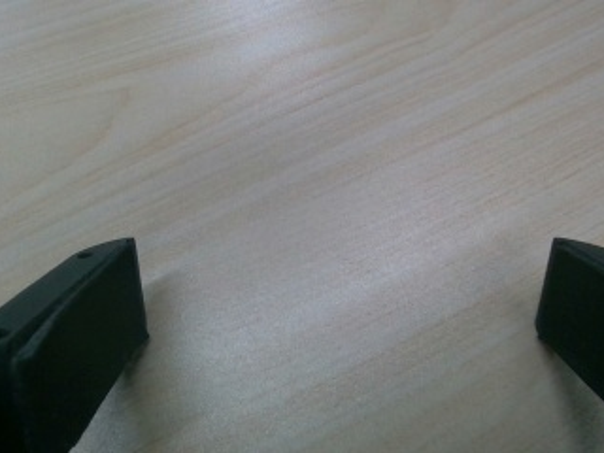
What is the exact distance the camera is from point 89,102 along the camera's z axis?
0.450 feet

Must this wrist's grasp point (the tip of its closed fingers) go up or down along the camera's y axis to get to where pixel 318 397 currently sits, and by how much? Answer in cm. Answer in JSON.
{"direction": "down", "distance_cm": 3.5}

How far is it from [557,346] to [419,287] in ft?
0.109

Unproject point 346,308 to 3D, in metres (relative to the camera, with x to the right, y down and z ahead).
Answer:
(0.012, 0.022, 0.108)

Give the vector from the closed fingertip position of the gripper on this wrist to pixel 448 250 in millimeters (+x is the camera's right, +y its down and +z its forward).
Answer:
(32, 0, 3)

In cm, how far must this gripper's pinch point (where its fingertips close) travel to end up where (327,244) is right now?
0.4

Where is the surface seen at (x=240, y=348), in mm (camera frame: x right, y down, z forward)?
(-15, 31, 103)

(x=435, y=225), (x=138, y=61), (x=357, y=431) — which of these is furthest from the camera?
(x=138, y=61)

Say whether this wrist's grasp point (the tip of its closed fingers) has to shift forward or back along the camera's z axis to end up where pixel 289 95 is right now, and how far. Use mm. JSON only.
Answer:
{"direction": "forward", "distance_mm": 27}

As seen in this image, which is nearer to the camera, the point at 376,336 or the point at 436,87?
the point at 376,336

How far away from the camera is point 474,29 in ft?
0.496

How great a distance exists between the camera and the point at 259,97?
0.456 feet

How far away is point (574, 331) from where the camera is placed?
78 mm

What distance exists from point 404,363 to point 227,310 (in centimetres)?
4.7

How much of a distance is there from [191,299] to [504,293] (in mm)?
84

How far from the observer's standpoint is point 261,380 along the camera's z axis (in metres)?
0.099

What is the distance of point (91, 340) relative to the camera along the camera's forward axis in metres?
0.070

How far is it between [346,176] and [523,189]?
0.054 metres

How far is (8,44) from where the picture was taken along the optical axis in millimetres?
150

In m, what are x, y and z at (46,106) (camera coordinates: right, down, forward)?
(-0.087, -0.041, 0.136)

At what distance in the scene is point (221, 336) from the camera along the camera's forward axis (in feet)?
0.341

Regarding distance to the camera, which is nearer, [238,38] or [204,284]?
[204,284]

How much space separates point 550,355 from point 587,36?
12.1 centimetres

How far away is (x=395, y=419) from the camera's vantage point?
96 millimetres

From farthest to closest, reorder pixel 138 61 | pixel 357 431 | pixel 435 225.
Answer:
1. pixel 138 61
2. pixel 435 225
3. pixel 357 431

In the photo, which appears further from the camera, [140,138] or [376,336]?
[140,138]

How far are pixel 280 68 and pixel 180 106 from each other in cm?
3.8
